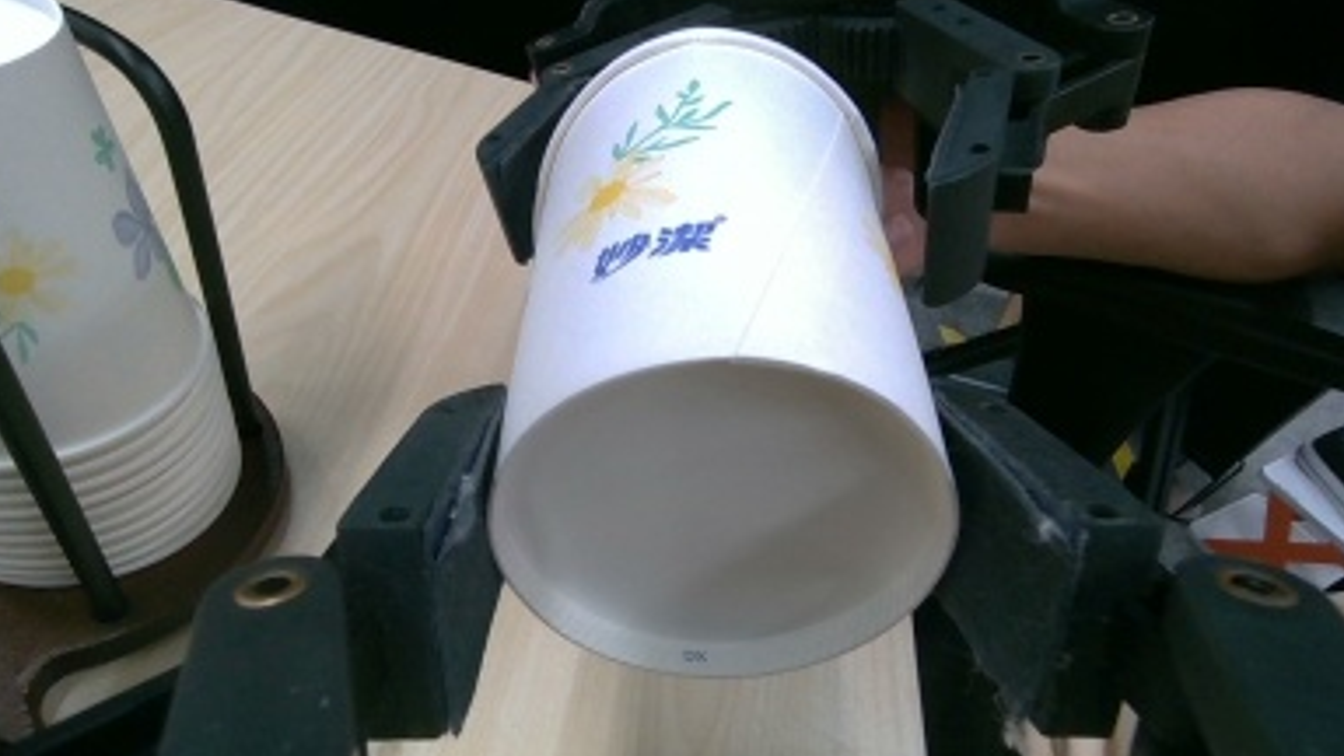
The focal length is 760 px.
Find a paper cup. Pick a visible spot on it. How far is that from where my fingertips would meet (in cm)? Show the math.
Where the fingertips would meet: at (705, 442), depth ≈ 11.4 cm
Paper cup: at (726, 509), depth ≈ 7.5 cm
Forward = object depth - fingertip depth = 7.5 - 11.4 = -3.9 cm
Right of the fingertips ≈ -0.1 cm
Down from the fingertips ≈ 0.4 cm
Straight-line distance = √(forward² + right² + down²) = √((-3.9)² + (-0.1)² + 0.4²) = 3.9 cm
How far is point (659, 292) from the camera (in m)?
0.07
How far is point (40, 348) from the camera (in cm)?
14.9
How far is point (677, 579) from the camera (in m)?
0.08
